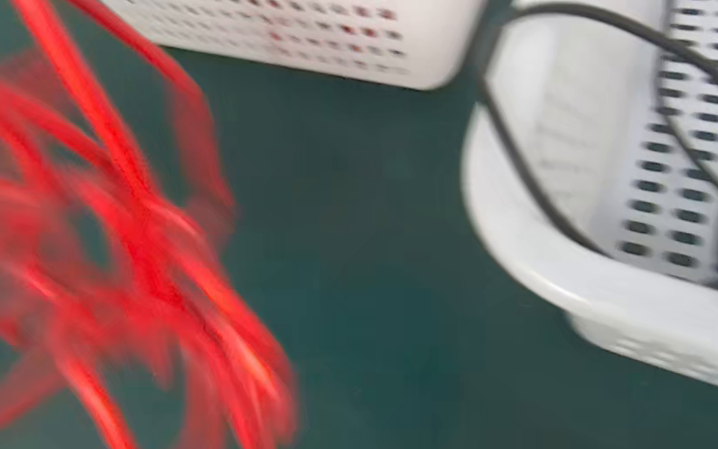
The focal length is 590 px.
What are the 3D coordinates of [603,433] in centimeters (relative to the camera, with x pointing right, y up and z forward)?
(8.4, -6.9, 21.3)

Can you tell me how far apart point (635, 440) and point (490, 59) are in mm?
137

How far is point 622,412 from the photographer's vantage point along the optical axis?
0.216 meters

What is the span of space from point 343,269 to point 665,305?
0.150 metres

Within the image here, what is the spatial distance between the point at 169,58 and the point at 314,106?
101 mm

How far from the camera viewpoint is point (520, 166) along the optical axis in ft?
0.458

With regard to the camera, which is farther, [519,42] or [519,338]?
[519,338]

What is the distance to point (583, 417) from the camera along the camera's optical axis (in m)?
0.216

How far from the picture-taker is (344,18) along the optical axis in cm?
25.8

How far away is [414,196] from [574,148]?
0.083 meters

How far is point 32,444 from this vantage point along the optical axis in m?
0.236

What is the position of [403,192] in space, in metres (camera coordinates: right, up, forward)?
(0.019, 0.013, 0.275)

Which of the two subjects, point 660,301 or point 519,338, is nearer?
point 660,301

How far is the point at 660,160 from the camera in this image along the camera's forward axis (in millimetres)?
259

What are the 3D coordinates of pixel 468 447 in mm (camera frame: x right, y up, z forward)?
(39, -76, 215)

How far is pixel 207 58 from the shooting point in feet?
1.121

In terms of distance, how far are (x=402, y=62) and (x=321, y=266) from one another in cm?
9.5

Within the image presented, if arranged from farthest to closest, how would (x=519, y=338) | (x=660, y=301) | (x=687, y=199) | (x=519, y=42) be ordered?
(x=687, y=199), (x=519, y=338), (x=519, y=42), (x=660, y=301)

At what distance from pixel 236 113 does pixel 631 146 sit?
0.188 metres

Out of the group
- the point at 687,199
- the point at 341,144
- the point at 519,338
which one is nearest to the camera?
the point at 519,338

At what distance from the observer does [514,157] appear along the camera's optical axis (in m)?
0.140

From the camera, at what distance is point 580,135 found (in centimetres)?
21.2

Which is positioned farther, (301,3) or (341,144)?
(341,144)
